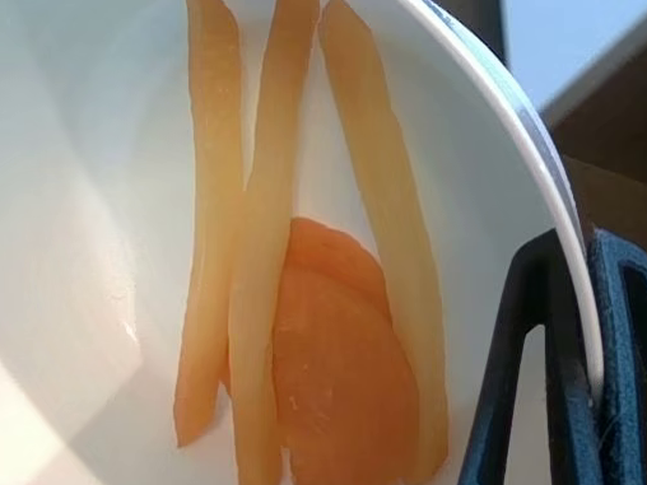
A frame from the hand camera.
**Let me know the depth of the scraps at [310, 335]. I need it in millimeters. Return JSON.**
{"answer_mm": 149}

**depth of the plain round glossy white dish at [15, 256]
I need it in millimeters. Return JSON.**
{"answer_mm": 157}

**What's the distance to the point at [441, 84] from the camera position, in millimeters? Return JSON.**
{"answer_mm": 126}

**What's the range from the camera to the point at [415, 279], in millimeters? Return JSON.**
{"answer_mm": 140}

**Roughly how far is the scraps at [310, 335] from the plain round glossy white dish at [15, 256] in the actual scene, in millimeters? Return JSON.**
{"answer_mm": 52}

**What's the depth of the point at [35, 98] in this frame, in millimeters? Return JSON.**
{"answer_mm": 147}

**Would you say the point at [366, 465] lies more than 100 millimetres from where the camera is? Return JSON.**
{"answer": true}

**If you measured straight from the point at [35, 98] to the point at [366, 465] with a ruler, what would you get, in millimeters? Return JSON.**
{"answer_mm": 83}

